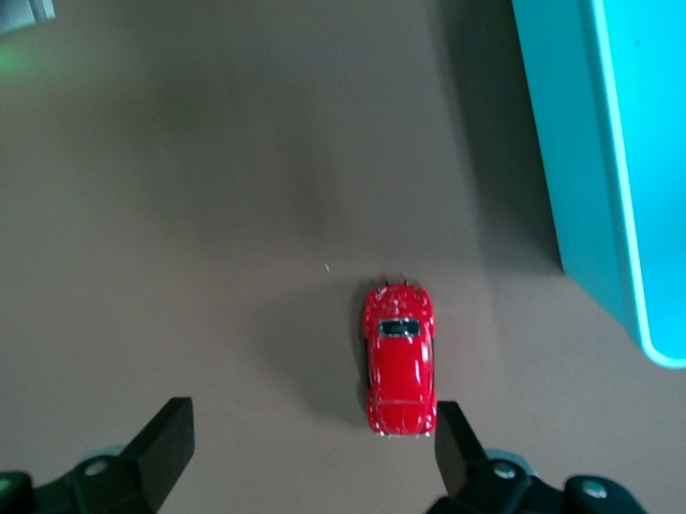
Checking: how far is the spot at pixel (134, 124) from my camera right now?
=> 0.272 metres.
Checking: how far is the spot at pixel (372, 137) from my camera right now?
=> 0.258 metres.
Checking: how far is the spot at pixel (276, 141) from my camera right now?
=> 0.265 metres.
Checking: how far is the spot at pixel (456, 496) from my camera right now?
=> 0.094 metres.
